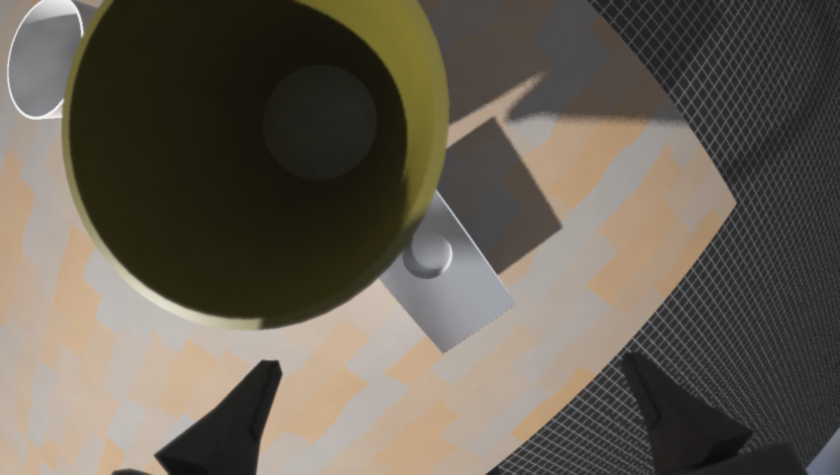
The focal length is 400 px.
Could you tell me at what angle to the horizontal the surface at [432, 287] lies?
0 degrees.
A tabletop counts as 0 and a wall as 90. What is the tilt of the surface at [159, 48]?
88 degrees.
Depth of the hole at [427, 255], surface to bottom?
0.5 cm.
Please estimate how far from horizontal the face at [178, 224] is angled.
88 degrees.
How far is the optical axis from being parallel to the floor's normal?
17 degrees.
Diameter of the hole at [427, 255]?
2.2 cm.
